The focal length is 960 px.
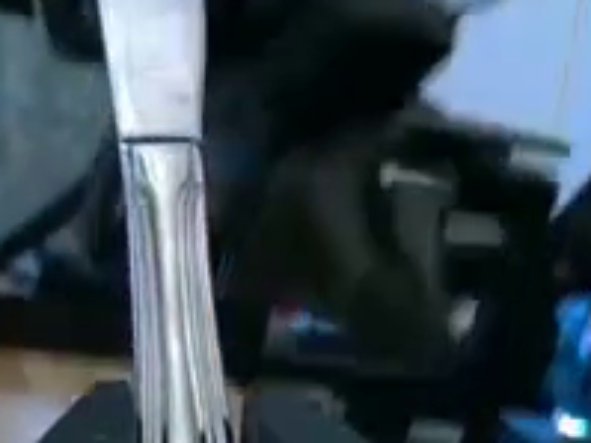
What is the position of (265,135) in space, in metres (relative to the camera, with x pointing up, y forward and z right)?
(0.032, 0.372, -0.013)

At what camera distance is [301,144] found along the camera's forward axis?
377 millimetres

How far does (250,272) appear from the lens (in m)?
0.353

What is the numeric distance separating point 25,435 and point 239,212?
0.249 m

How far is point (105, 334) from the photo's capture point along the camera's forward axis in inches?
26.66

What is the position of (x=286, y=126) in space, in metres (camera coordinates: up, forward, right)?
(0.036, 0.380, -0.005)

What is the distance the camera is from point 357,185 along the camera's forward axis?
37.4 centimetres

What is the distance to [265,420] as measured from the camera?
94mm

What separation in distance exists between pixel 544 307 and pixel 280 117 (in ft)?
1.561

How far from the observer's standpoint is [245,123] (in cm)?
38.3

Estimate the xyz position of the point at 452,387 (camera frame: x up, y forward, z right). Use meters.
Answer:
(-0.131, 0.793, 0.118)

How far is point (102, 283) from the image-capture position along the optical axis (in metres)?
0.713

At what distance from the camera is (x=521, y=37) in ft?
9.725

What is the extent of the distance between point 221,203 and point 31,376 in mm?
317

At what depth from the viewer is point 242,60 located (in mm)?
414

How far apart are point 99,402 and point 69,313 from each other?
1.978ft
